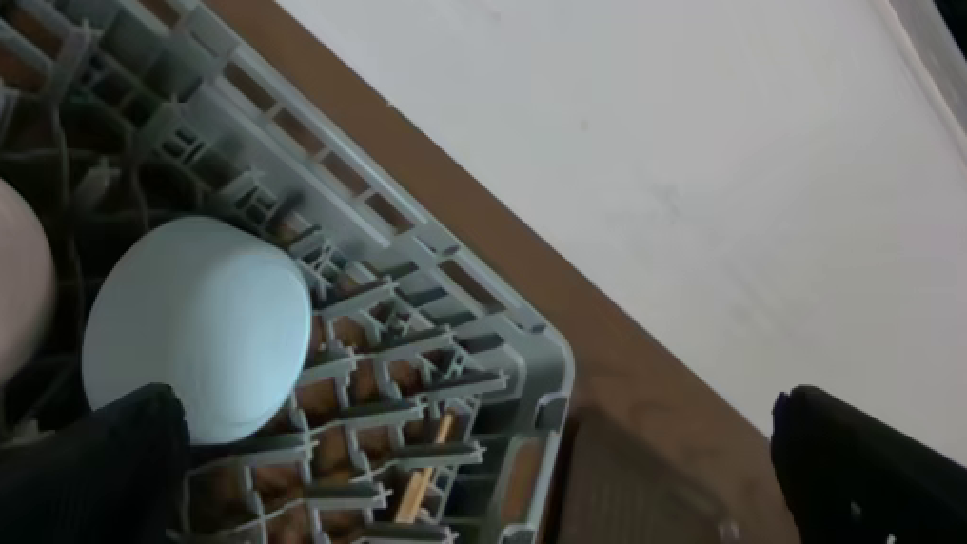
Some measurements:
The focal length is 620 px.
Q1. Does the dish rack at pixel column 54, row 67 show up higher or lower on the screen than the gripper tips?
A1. Higher.

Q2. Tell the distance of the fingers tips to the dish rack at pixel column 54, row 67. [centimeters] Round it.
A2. 36 cm.

